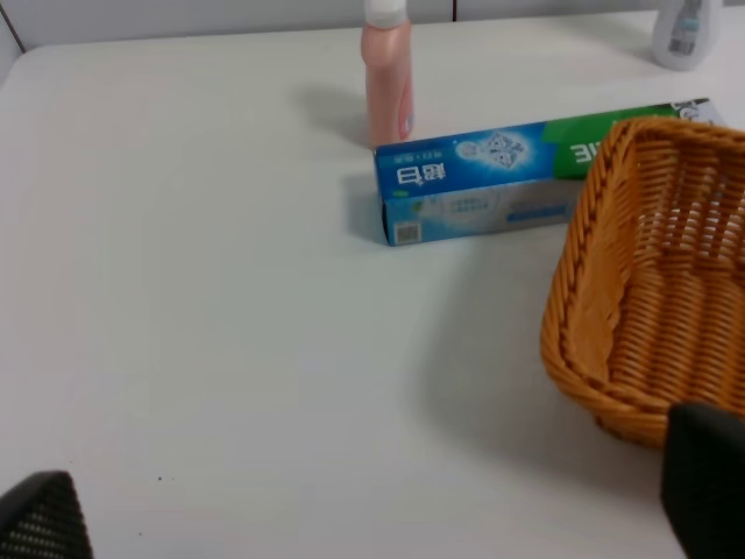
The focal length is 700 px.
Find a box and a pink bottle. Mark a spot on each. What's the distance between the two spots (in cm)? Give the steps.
Box: pixel (512, 175), depth ≈ 45.0 cm
Pink bottle: pixel (387, 76), depth ≈ 49.2 cm
Gap in the image plane ≈ 10.9 cm
Depth gap = 49.2 - 45.0 = 4.2 cm
Total distance = sqrt(gap in the image plane^2 + depth gap^2) = sqrt(10.9^2 + 4.2^2) = 11.7 cm
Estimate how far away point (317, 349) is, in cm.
42.3
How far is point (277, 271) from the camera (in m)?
0.464
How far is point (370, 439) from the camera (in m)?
0.384
